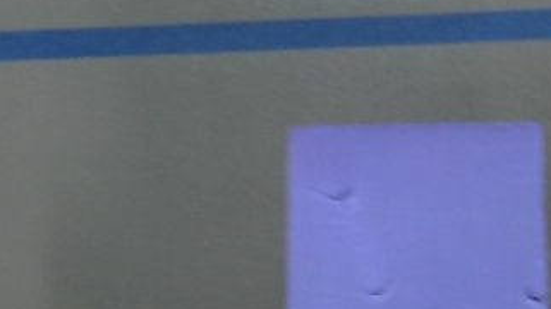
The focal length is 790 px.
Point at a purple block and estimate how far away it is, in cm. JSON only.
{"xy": [416, 220], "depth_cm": 18.9}
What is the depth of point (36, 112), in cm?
25.8
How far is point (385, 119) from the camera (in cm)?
25.3
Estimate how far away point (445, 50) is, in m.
0.26
